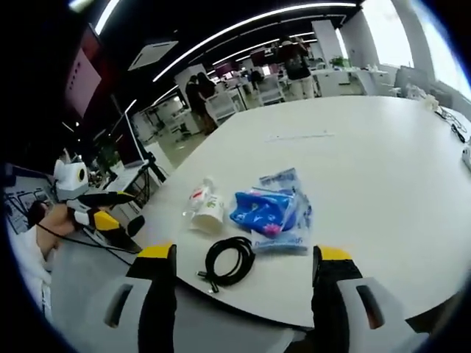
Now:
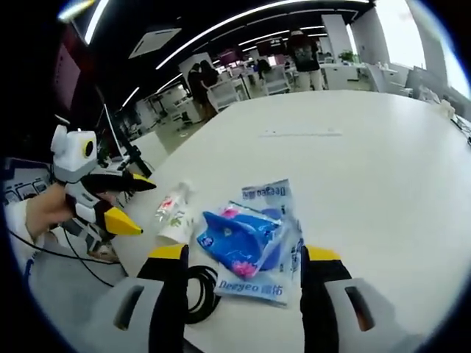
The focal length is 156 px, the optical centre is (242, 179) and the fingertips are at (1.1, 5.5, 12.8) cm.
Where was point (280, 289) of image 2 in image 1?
[300, 239]
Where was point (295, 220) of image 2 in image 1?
[303, 195]
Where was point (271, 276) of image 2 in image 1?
[292, 232]
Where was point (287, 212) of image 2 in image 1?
[297, 191]
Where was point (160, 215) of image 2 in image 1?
[193, 203]
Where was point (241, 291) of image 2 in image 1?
[272, 244]
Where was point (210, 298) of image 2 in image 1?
[247, 259]
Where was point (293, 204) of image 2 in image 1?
[300, 185]
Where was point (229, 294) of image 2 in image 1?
[264, 248]
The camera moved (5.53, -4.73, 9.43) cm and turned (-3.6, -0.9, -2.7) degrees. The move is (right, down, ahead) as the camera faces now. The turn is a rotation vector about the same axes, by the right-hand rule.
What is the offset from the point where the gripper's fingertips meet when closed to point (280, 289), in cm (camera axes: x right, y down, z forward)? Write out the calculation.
Match in image 1: (300, 239)
Lens distortion: too large to triangulate
Estimated depth: about 16.4 cm
Right of the camera: about 4.9 cm
Down from the camera: about 14.6 cm
Offset = (right, down, depth) - fingertips = (4.9, 14.6, 16.4) - (1.1, 5.5, 12.8) = (3.8, 9.1, 3.6) cm
Would closing now pinch that exact spot? no
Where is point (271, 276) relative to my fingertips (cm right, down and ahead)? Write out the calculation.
Match in image 1: (292, 232)
Lens distortion: too large to triangulate
Estimated depth: about 18.8 cm
Right of the camera: about 4.0 cm
Down from the camera: about 13.8 cm
Offset = (right, down, depth) - fingertips = (4.0, 13.8, 18.8) - (1.1, 5.5, 12.8) = (2.9, 8.3, 6.0) cm
Would closing now pinch that exact spot? no
